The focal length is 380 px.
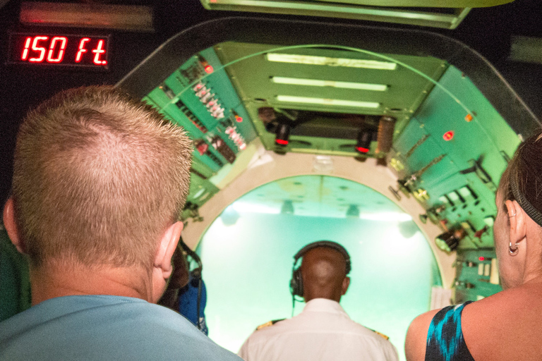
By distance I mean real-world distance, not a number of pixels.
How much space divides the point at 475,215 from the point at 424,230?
0.96 meters

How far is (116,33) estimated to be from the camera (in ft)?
6.37

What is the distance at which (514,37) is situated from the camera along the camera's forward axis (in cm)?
187

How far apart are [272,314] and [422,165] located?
2.73 meters

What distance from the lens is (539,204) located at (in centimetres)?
98

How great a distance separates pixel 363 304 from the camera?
498cm

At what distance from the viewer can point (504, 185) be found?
1.12 metres

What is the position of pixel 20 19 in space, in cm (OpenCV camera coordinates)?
(-130, -84, 195)

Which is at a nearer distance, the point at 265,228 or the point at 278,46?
the point at 278,46

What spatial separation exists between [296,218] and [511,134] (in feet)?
11.5

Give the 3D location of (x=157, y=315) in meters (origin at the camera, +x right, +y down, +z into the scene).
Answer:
(-0.20, 0.23, 0.65)

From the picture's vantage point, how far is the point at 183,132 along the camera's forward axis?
2.98 feet

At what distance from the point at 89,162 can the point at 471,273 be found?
4.31 meters

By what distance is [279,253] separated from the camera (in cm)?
519

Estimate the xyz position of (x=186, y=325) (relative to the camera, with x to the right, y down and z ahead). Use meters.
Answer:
(-0.15, 0.26, 0.67)

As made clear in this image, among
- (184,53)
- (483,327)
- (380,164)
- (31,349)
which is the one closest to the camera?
(31,349)

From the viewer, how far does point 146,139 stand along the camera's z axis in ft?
2.49

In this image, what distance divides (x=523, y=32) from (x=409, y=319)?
158 inches

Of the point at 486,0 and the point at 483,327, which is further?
the point at 486,0

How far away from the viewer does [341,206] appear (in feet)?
17.2

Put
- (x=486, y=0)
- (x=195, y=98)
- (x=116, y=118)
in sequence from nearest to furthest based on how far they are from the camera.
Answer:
(x=116, y=118)
(x=486, y=0)
(x=195, y=98)

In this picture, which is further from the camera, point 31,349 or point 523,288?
point 523,288

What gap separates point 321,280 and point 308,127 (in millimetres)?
2041
